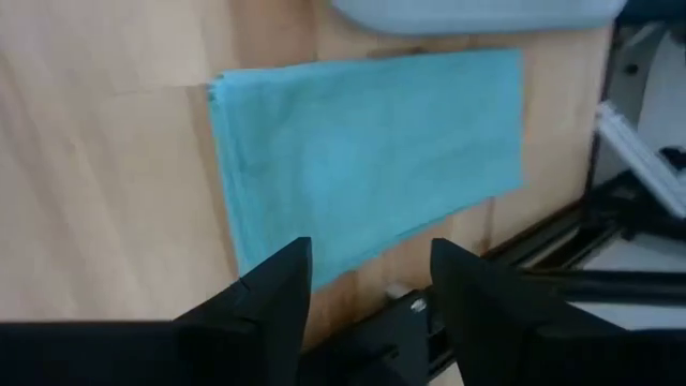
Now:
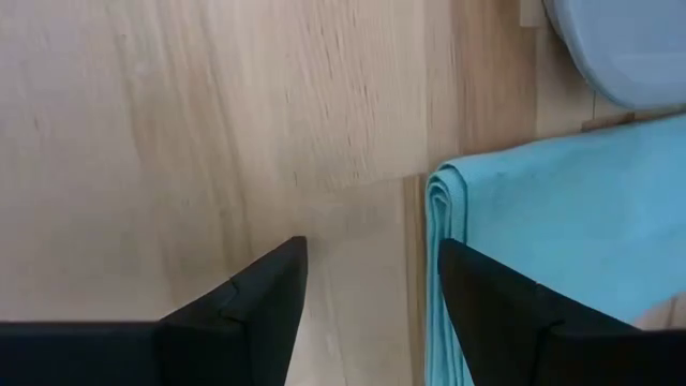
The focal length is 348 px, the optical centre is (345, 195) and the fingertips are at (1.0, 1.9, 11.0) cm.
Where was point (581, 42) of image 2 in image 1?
out of view
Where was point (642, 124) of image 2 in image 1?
[423, 55]
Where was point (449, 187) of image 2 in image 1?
[220, 93]
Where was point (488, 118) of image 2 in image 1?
[269, 39]
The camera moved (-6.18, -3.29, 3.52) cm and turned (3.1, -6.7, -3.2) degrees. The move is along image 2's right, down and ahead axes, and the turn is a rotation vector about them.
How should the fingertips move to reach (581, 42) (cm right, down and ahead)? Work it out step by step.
Match in image 1: out of view, so can't triangulate
Estimated depth ≈ 10.4 cm
Right of the camera = (x - centre x) × depth / focal length = (581 - 345) × 10.4 / 348 = 7.1 cm
Down from the camera = (y - centre y) × depth / focal length = (42 - 195) × 10.4 / 348 = -4.6 cm
From the fingertips = (right, down, depth) - fingertips = (7.1, -4.6, 10.4) - (1.0, 1.9, 11.0) = (6.1, -6.5, -0.6) cm
Between the fingers? no
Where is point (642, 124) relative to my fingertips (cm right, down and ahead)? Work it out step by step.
Match in image 1: (423, 55)
Lens distortion: small
Corrected for the turn = (423, 55) rotated by (-3.1, 6.7, 3.2) degrees = (472, 78)
Disparity in x = 472 - 642 = -170 px
Pixels from centre = 472 - 345 = 127 px
Depth = (focal length × move right - pixels from centre × move ahead) / disparity = (348 × (-6.18) - 127 × 3.52) / (-170) = (-2150.64 - 447.04) / (-170) = -2597.68 / (-170) = 15.3 cm
Right of the camera ≈ 13.3 cm
Down from the camera ≈ -3.1 cm
From the fingertips = (right, down, depth) - fingertips = (13.3, -3.1, 15.3) - (1.0, 1.9, 11.0) = (12.3, -5.0, 4.3) cm
Between the fingers? no
